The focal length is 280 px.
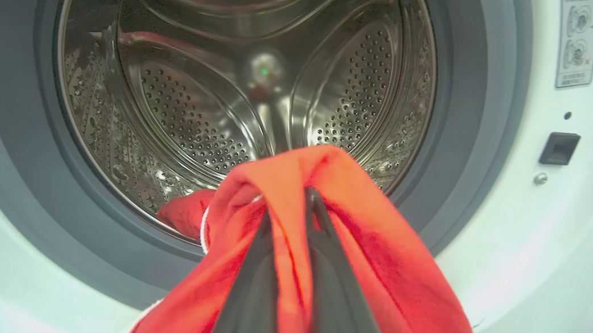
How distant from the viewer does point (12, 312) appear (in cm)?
20.4

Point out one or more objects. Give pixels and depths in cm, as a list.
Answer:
- smooth grey rubber gasket (17, 151): 16.2 cm

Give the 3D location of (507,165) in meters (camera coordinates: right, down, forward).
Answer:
(0.135, -0.001, 0.176)

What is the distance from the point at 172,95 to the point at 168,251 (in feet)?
0.978

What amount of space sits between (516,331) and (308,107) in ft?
1.286

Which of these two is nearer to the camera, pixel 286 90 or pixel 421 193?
pixel 421 193

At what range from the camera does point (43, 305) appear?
0.207m

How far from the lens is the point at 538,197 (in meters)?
0.187

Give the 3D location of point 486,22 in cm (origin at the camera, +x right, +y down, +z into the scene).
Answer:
(9.6, -7.3, 13.4)

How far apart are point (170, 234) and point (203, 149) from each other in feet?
0.821

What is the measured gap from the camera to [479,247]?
0.205 meters

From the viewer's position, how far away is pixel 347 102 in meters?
0.476

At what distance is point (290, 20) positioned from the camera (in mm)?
442

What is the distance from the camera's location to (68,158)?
0.207 meters

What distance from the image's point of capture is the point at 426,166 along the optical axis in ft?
0.675

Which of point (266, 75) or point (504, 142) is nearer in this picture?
point (504, 142)

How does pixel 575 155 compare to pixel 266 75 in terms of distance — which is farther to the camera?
pixel 266 75

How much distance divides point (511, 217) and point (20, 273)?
0.351 m
